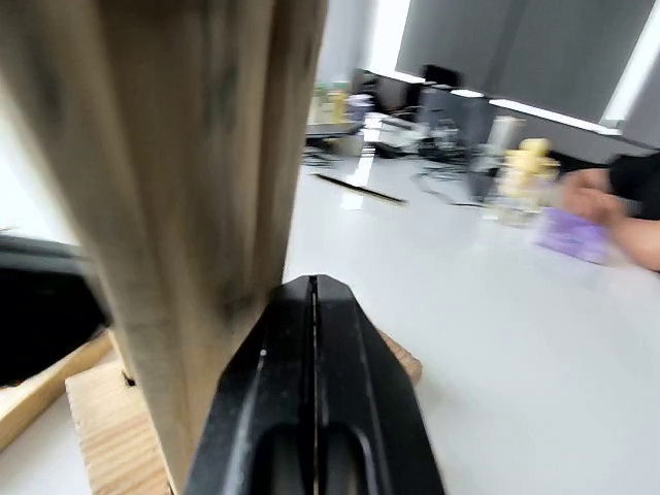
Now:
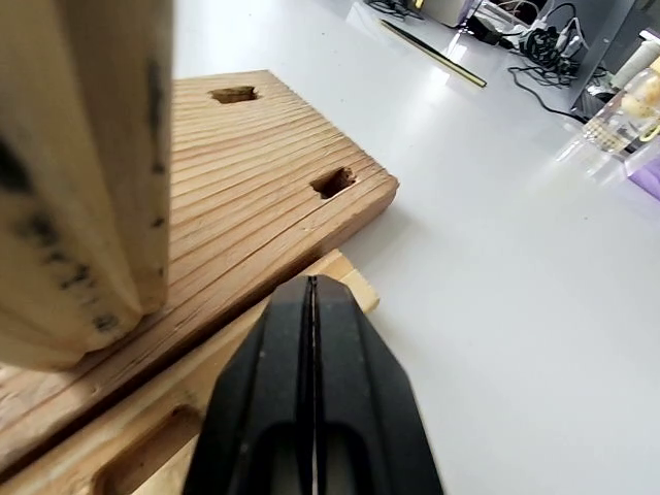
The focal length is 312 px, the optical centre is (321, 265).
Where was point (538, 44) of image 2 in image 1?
[428, 147]
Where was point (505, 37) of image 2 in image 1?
[400, 150]
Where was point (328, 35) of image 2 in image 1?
hidden
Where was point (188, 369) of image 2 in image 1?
out of view
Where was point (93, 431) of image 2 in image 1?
out of view
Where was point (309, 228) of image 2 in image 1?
hidden
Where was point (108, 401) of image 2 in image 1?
out of view
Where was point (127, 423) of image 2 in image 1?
out of view
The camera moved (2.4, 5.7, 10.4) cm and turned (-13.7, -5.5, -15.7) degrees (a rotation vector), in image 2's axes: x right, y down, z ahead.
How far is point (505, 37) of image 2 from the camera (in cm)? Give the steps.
Match in image 1: (400, 150)
Lens distortion: small
With the camera's turn undone = (400, 150) rotated by (13.7, 5.5, 15.7) degrees = (489, 86)
Shift in y = 86 - 37 = 49 px
Pixels from centre = 86 - 265 = -179 px
Depth = (focal length * move down - pixels from centre * move ahead) / shift = (312 * 5.7 - (-179) * 10.4) / 49 = (1778.4 - (-1861.6)) / 49 = 3640 / 49 = 74.3 cm
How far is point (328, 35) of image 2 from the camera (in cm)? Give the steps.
Match in image 1: hidden, so can't triangulate
Estimated depth ≈ 38.2 cm
